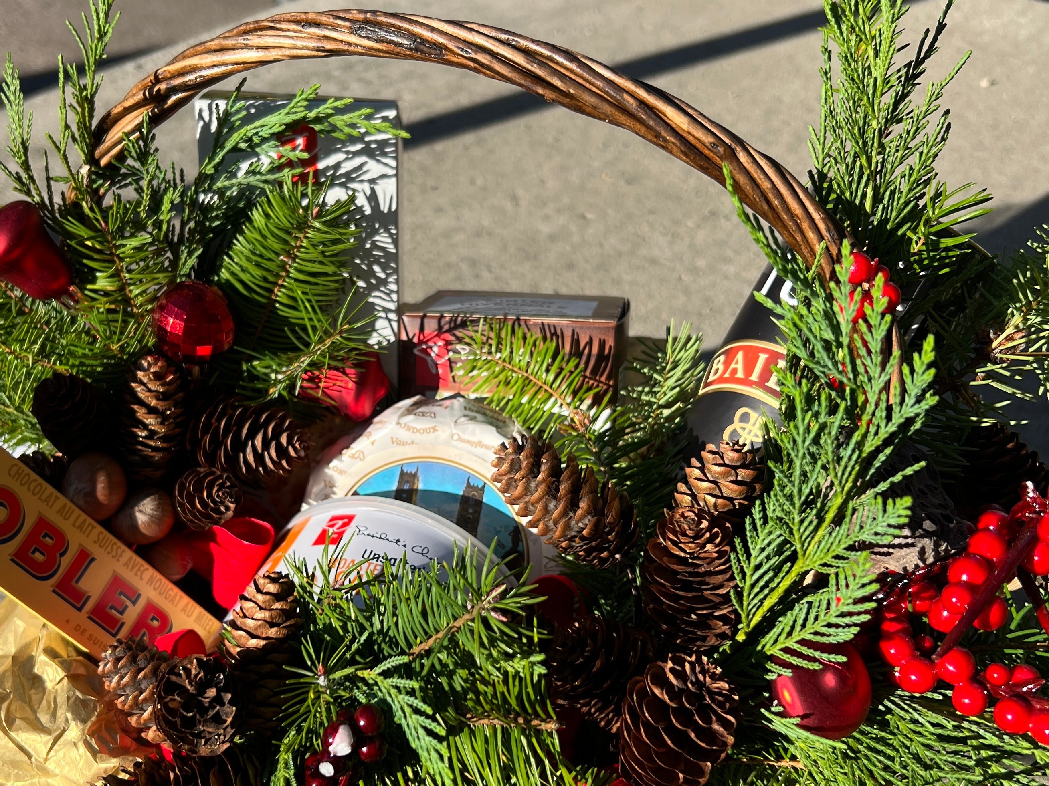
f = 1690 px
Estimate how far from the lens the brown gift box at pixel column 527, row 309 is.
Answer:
84.1 cm.
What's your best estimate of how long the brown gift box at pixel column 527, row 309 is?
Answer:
11.4 cm.
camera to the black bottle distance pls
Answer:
77.1 cm.
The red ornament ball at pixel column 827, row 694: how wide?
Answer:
3.5 cm.
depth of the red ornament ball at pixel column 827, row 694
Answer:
63.4 cm.
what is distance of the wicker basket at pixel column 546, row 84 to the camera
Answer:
65.9 cm.
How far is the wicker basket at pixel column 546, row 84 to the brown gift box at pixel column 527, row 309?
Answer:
19.5 cm.
